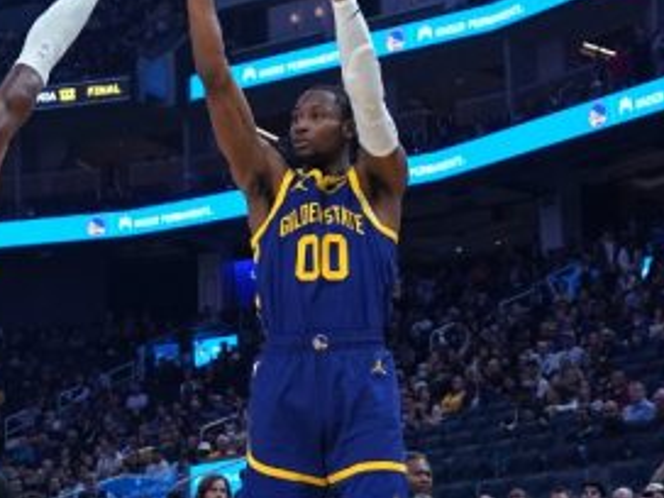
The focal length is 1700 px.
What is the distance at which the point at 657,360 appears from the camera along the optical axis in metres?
21.3

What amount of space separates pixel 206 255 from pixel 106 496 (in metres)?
16.1

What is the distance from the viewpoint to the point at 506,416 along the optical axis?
2132cm

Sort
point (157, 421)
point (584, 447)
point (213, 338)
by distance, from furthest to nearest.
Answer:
point (213, 338), point (157, 421), point (584, 447)

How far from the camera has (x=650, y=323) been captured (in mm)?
22880

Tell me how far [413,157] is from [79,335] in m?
9.37

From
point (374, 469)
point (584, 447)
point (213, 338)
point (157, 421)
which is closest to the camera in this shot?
point (374, 469)

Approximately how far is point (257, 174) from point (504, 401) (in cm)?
1760

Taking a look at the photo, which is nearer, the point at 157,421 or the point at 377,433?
the point at 377,433

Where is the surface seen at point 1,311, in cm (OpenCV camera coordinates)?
(-761, 143, 3882)

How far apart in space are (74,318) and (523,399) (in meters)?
18.9

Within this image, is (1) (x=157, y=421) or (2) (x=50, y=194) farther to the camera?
(2) (x=50, y=194)

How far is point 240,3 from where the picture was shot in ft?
117

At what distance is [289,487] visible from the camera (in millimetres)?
4883

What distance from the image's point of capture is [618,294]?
25039 mm

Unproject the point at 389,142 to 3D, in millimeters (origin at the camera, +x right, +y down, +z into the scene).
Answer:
(169, -314, 5039)

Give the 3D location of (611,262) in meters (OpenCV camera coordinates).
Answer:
(4.44, 0.22, 27.18)

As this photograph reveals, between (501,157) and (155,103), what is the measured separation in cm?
856

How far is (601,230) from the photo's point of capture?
106ft

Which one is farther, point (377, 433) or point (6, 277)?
point (6, 277)

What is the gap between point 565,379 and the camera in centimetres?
2091

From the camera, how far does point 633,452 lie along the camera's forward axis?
17.5 meters

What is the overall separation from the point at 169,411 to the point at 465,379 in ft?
24.2
